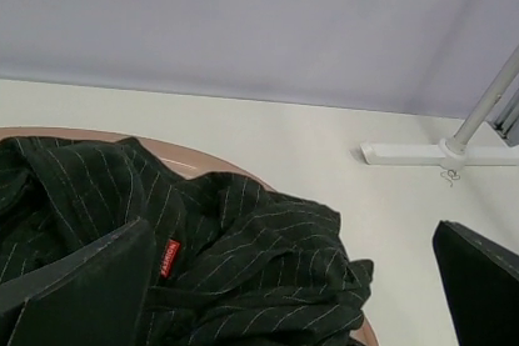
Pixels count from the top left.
Prompt: Distance from the jaw tips to the pinstriped shirt @ (x=258, y=295) along the approach axis?
Response: 4.6 cm

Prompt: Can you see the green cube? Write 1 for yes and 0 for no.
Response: 0

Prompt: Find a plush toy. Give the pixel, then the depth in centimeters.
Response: plush toy not found

